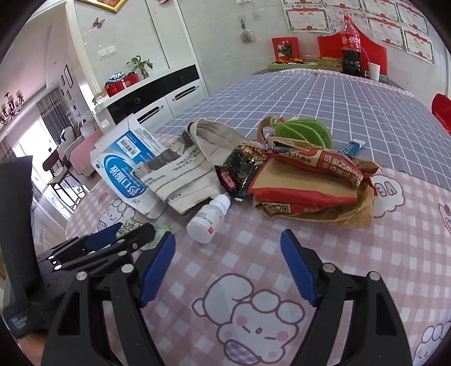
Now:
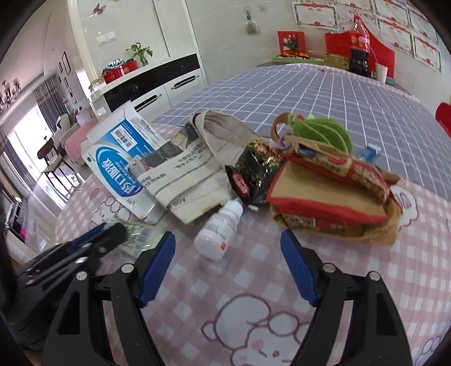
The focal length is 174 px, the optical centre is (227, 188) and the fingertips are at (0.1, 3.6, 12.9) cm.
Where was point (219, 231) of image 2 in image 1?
[207, 217]
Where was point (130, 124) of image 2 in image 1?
[134, 134]
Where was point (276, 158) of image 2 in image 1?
[260, 157]
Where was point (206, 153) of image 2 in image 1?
[200, 157]
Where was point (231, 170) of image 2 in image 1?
[219, 169]
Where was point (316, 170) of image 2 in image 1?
[292, 163]
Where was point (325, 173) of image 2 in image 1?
[299, 165]
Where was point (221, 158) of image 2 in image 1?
[213, 160]
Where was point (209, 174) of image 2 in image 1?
[203, 174]
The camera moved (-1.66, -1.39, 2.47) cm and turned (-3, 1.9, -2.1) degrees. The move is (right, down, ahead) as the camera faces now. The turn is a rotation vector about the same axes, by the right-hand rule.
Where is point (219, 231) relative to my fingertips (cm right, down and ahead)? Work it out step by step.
Match in image 1: (207, 217)
Lens distortion: small
With the camera's turn undone = (207, 217) rotated by (3, -1.9, 2.1) degrees = (200, 207)
Shift in y = 207 - 231 = -24 px
Pixels from centre = 207 - 188 = 19 px
Depth = (focal length * move down - pixels from centre * move ahead) / shift = (174 * (-1.39) - 19 * 2.47) / (-24) = (-241.86 - 46.93) / (-24) = -288.79 / (-24) = 12.0 cm
Right of the camera = (x - centre x) * depth / focal length = (219 - 227) * 12.0 / 174 = -0.6 cm
Down from the camera = (y - centre y) * depth / focal length = (231 - 188) * 12.0 / 174 = 3.0 cm
Offset = (right, down, depth) - fingertips = (-0.6, 3.0, 12.0) - (0.1, 3.6, 12.9) = (-0.7, -0.6, -0.9) cm
If I closed now, would that point be between the fingertips? yes
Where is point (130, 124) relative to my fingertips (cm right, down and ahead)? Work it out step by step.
Match in image 1: (134, 134)
Lens distortion: too large to triangulate
Estimated depth: about 23.5 cm
Right of the camera: about -15.6 cm
Down from the camera: about -10.4 cm
Offset = (right, down, depth) - fingertips = (-15.6, -10.4, 23.5) - (0.1, 3.6, 12.9) = (-15.7, -14.0, 10.6) cm
If I closed now, would that point be between the fingertips? no
